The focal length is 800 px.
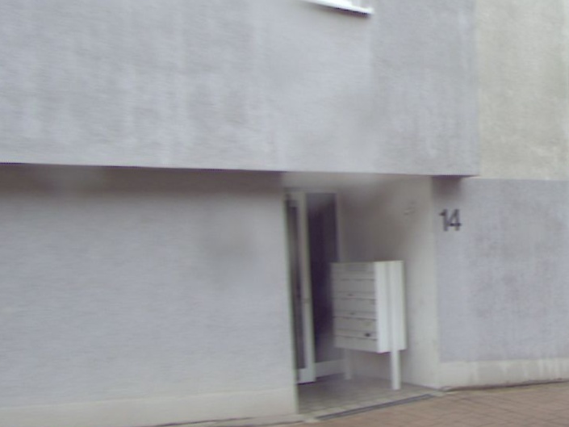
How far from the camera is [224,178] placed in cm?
767

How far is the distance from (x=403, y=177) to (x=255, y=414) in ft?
10.8

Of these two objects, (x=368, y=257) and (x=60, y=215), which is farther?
(x=368, y=257)

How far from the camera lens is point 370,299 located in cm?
919

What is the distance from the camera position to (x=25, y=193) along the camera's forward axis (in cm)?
687

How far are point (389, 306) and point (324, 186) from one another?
2006 millimetres

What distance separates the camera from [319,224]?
36.1 ft

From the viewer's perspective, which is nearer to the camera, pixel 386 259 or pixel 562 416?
pixel 562 416

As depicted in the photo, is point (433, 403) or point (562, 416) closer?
point (562, 416)

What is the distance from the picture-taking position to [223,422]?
7387 millimetres

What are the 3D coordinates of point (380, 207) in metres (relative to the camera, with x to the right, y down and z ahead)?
(1.17, -0.08, 9.82)

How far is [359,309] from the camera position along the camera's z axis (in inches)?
369

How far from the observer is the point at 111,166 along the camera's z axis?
7.20 m

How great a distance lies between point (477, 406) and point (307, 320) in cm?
269

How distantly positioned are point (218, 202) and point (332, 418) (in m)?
2.24

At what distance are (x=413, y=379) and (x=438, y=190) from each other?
2185 mm

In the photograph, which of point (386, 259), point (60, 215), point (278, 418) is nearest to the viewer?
point (60, 215)

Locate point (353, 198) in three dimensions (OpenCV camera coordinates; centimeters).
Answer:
(89, -20, 1036)

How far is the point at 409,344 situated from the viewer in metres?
9.36

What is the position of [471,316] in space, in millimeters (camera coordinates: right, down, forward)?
(2166, 1152, 9126)

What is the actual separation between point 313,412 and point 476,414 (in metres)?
1.65

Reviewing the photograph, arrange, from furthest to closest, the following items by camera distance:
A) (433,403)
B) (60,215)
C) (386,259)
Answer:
(386,259)
(433,403)
(60,215)

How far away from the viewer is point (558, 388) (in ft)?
29.0
